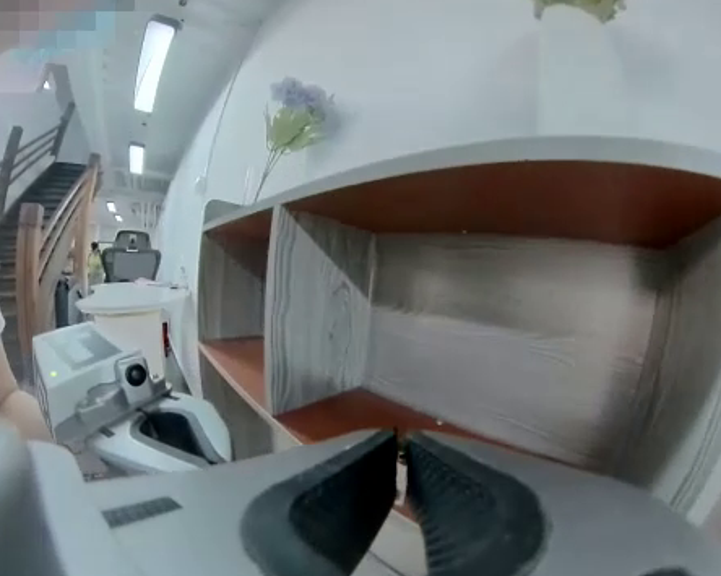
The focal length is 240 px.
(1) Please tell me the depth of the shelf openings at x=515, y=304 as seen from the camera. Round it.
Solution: 0.19 meters.
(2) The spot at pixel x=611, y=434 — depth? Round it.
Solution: 0.12 meters.
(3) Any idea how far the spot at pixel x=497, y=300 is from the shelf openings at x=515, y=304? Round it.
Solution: 0.02 meters.
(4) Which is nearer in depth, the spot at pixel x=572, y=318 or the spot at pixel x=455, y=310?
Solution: The spot at pixel x=572, y=318.
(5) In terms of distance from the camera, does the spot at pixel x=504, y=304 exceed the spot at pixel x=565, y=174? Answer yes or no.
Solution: Yes.
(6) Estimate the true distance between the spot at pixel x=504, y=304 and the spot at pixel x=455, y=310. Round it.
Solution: 0.05 meters.
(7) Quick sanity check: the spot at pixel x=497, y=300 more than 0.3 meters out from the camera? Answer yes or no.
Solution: No.
